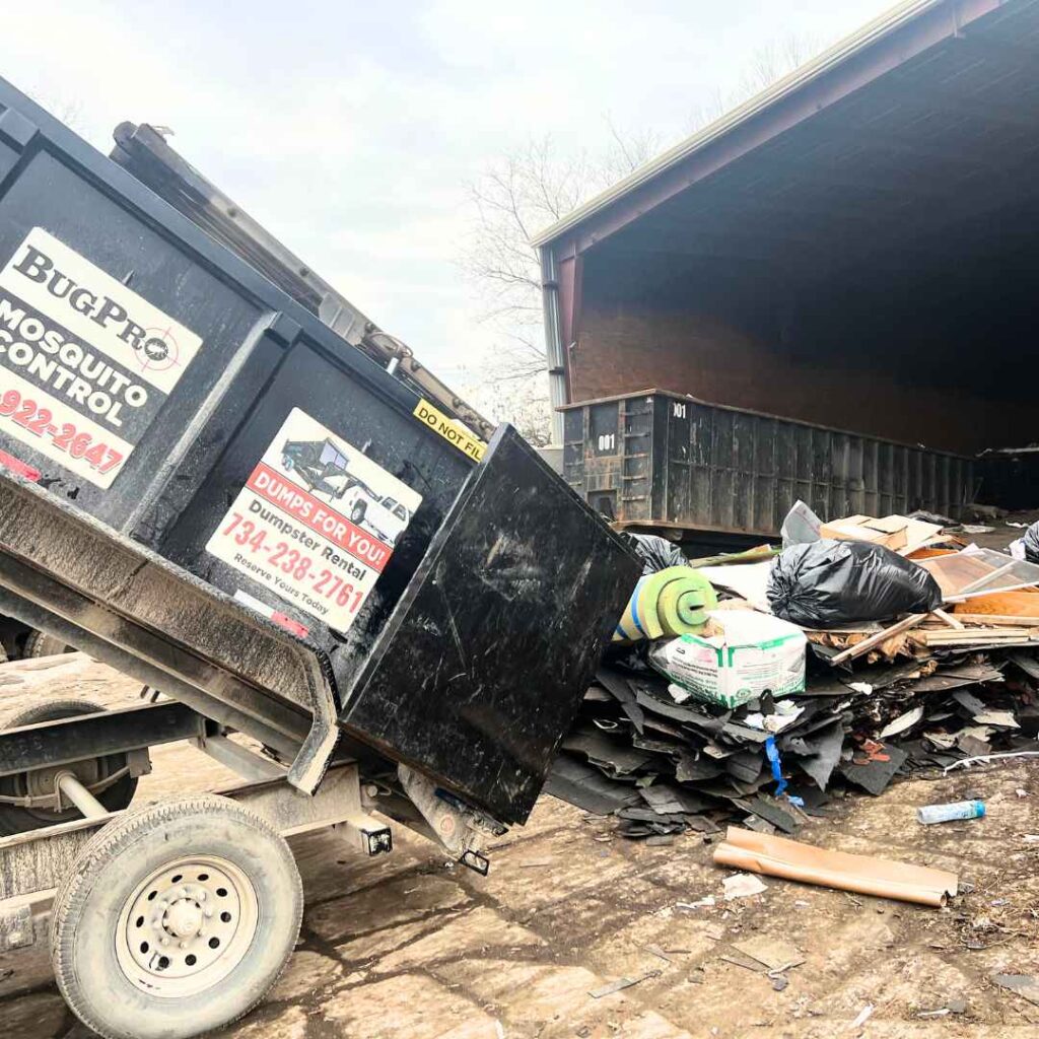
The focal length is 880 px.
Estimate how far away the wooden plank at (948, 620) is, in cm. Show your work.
Edges: (934, 610), (963, 630)
Real size ≈ 22.3 cm
Size in pixels = √((963 - 934)² + (630 - 610)²) = 35 px
Depth = focal length · real size / size in pixels = 880 · 22.3 / 35 = 560.7 cm
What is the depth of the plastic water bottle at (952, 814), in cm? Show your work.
Edges: (917, 816), (986, 808)
Real size ≈ 33.1 cm
Size in pixels = √((986 - 917)² + (816 - 808)²) = 69 px
Depth = focal length · real size / size in pixels = 880 · 33.1 / 69 = 422.1 cm
